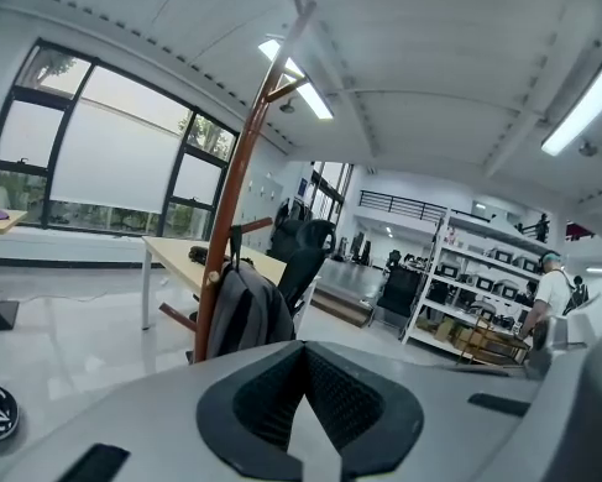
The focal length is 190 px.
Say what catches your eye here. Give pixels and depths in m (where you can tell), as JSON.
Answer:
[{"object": "rack pole", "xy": [228, 216], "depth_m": 0.323}, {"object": "person", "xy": [549, 292]}, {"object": "backpack", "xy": [246, 314], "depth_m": 0.267}]

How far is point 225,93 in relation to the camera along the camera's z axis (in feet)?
7.587

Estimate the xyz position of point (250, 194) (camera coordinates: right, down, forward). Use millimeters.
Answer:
(-807, -748, 2894)

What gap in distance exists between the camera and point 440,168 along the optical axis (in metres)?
2.465

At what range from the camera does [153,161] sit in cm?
215.5

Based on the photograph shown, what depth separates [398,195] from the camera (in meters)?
4.059

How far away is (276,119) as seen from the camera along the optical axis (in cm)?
295.3

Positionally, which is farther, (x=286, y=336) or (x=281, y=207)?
(x=281, y=207)

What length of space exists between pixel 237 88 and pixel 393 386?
3.282 m

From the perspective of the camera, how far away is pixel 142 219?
225.9 centimetres

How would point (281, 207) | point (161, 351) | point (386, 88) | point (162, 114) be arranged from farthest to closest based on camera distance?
1. point (281, 207)
2. point (162, 114)
3. point (386, 88)
4. point (161, 351)

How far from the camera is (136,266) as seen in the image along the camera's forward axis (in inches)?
80.66

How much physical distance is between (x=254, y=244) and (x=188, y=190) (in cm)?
143.7

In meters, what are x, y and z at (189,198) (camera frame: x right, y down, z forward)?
(-1.849, -0.731, 2.815)

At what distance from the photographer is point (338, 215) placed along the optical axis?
489.8 cm

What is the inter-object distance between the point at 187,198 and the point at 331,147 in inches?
109.98

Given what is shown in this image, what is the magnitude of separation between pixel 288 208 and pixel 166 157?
2.468 metres

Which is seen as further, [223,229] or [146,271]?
[146,271]
